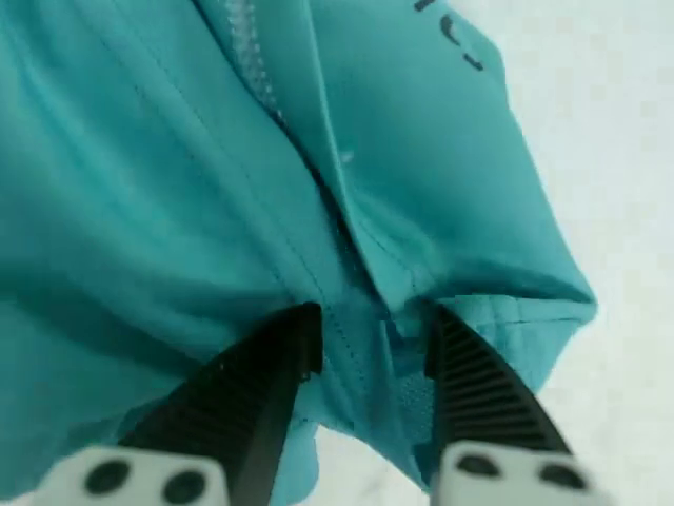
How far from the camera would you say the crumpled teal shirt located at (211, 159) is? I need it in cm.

12.2 cm

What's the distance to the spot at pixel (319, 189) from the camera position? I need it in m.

0.131 m

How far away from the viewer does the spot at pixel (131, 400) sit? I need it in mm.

125 mm

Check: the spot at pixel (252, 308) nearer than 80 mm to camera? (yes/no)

no

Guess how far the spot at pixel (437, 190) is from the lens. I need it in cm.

13.4 cm

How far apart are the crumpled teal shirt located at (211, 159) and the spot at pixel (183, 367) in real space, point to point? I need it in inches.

2.2 in

